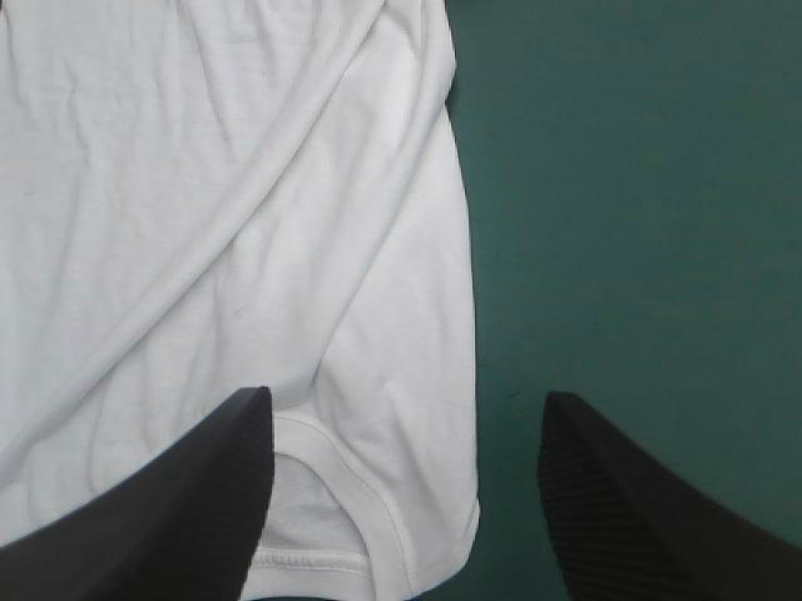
| TCP delta to the collar seen at (340, 481) | 0.035 meters to the left / 0.161 meters down / 0.181 meters forward |
